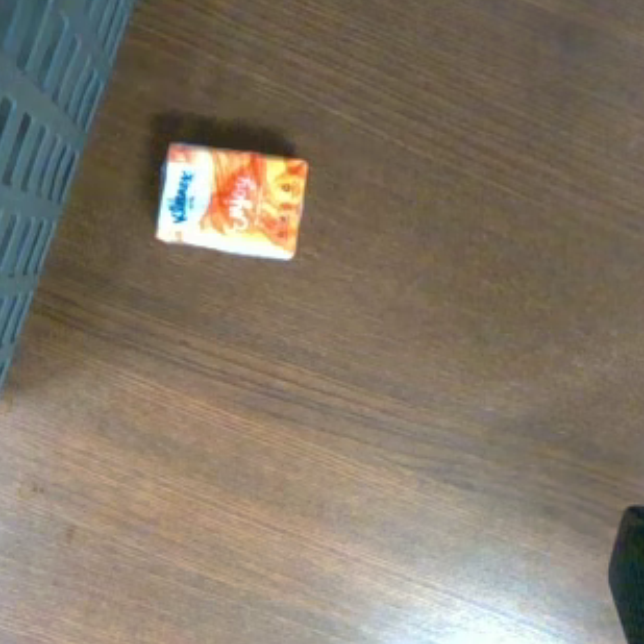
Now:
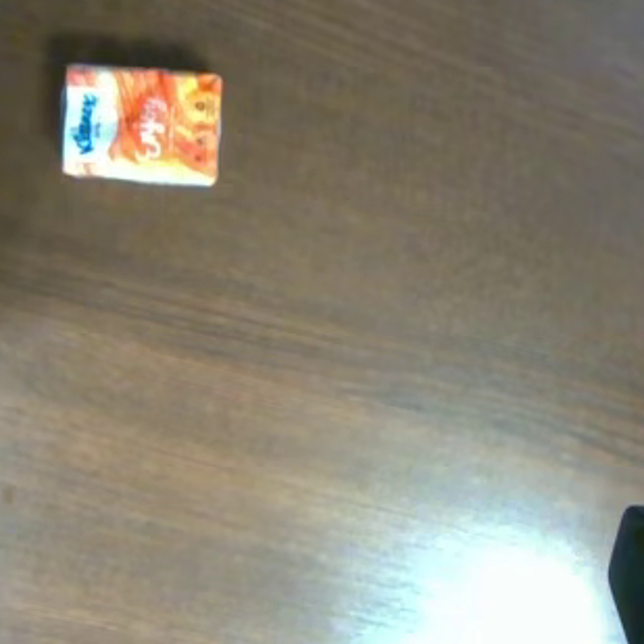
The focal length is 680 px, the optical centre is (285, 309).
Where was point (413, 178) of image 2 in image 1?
[478, 265]
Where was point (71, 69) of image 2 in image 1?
[173, 147]
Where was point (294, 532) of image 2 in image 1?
[339, 599]
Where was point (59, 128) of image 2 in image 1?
[157, 198]
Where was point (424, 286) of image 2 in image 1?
[482, 368]
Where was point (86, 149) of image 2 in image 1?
[179, 218]
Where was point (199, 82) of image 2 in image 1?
[287, 166]
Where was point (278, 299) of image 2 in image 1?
[341, 369]
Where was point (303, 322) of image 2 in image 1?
[363, 393]
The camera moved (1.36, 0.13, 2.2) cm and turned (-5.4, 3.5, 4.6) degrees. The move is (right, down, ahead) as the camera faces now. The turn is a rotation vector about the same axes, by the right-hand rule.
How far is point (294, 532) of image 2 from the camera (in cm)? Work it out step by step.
Match in image 1: (339, 599)
Lens distortion: small
Without the rotation = (339, 599) rotated by (5.4, -3.5, -4.6) degrees = (316, 522)
Parallax in x = 316 − 294 = 22 px
Pixels from centre = 316 − 285 = 31 px
Depth = (focal length × move right − pixels from centre × move ahead) / parallax = (680 × 1.36 − 31 × 2.2) / 22 = (924.8 − 68.2) / 22 = 856.6 / 22 = 38.9 cm
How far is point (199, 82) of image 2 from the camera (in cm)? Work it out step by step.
Match in image 1: (287, 166)
Lens distortion: small
Without the rotation = (287, 166) rotated by (5.4, -3.5, -4.6) degrees = (231, 99)
Parallax in x = 231 − 199 = 32 px
Pixels from centre = 231 − 285 = -54 px
Depth = (focal length × move right − pixels from centre × move ahead) / parallax = (680 × 1.36 − (-54) × 2.2) / 32 = (924.8 − (-118.8)) / 32 = 1043.6 / 32 = 32.6 cm
